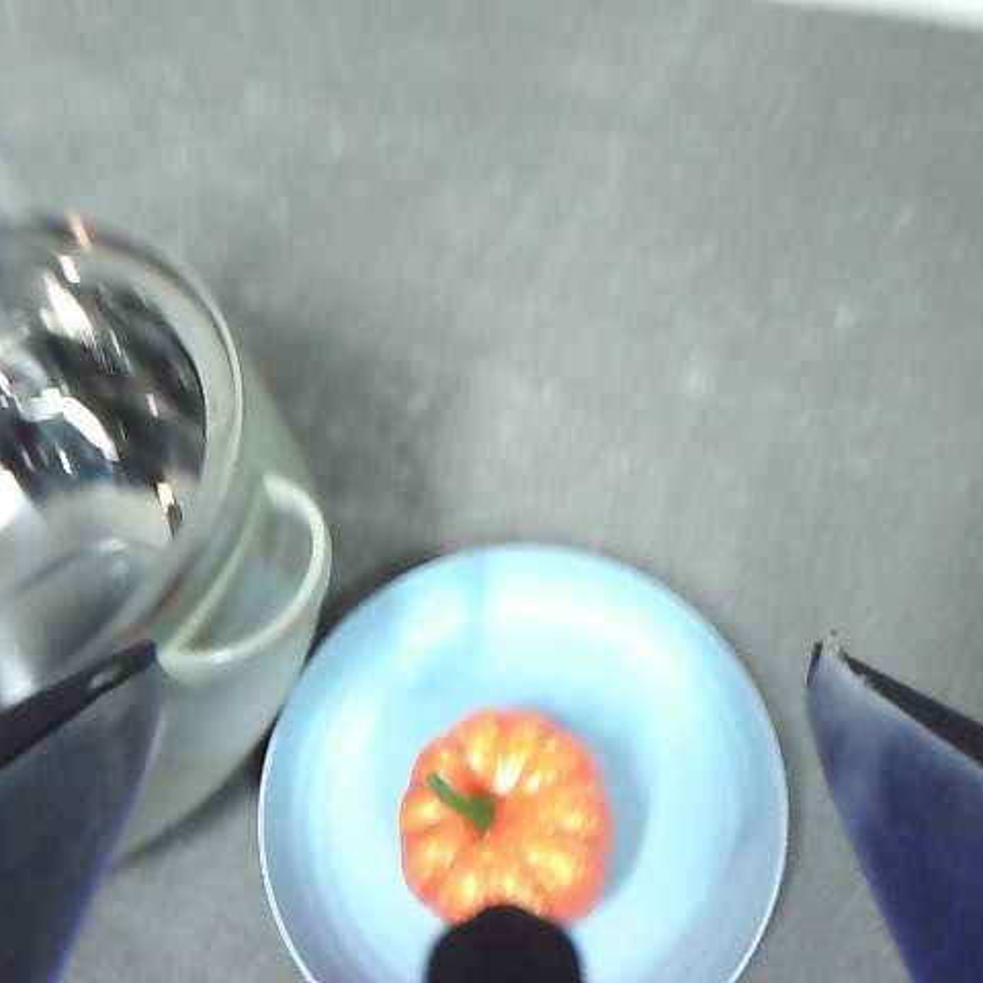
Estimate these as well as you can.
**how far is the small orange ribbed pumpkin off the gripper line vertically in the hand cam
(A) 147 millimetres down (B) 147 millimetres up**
A

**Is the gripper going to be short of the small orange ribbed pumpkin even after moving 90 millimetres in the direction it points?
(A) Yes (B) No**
A

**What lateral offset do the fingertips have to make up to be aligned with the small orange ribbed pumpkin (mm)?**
6 millimetres to the right.

